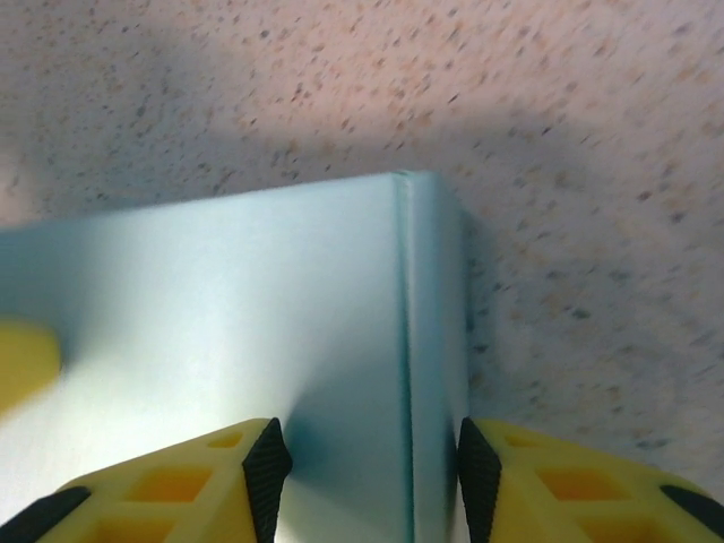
**Question:** Which is the more faraway one, point x=328, y=337 or point x=101, y=476? Return JSON.
**Answer:** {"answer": "point x=328, y=337"}

**Question:** Figure out whether point x=502, y=121 or point x=120, y=123 is nearer the camera. Return JSON.
**Answer:** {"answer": "point x=502, y=121"}

**Question:** Quick one: depth of point x=215, y=143 (centimetres)? Return JSON.
**Answer:** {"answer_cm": 16.2}

**Question:** Estimate how far from the lens point x=498, y=63 is. Give it in centimetres. Return JSON.
**Answer:** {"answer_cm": 12.2}

